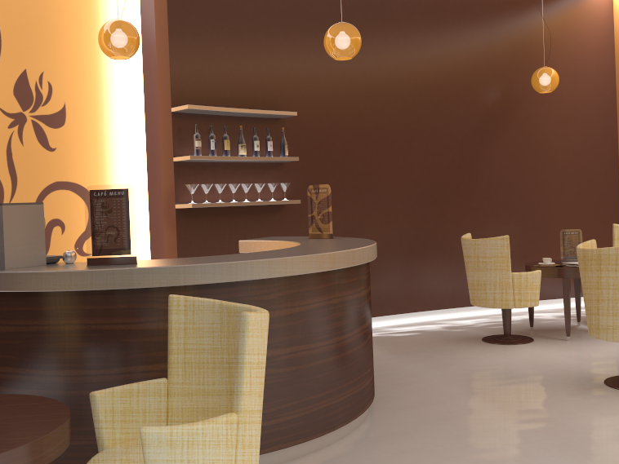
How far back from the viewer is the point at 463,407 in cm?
477

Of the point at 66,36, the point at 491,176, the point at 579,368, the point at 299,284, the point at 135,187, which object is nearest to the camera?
the point at 299,284

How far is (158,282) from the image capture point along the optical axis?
3.52 meters

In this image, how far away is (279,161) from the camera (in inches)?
283

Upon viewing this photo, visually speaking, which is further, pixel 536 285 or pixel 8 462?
pixel 536 285

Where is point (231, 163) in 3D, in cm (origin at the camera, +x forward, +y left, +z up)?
(692, 75, 66)

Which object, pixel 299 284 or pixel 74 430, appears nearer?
pixel 74 430

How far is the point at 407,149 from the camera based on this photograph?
26.5 feet

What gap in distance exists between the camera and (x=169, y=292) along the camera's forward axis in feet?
11.8

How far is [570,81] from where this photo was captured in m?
8.68

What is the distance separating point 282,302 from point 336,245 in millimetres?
856

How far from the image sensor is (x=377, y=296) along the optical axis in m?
7.93

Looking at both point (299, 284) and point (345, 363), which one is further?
point (345, 363)

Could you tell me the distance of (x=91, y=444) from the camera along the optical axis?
358 centimetres

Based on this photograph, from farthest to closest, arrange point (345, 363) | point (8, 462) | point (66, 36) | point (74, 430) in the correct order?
point (66, 36)
point (345, 363)
point (74, 430)
point (8, 462)

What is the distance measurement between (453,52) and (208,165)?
333 centimetres

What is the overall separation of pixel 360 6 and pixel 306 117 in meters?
1.42

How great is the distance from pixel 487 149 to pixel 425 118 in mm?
868

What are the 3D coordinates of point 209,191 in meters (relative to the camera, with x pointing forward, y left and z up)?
(6.76, 0.93, 0.38)

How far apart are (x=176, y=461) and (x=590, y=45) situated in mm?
8021

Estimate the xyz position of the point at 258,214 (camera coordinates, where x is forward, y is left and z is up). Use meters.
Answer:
(7.13, 0.50, 0.18)

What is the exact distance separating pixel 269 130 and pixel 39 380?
394 centimetres

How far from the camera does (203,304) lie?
3.01 metres
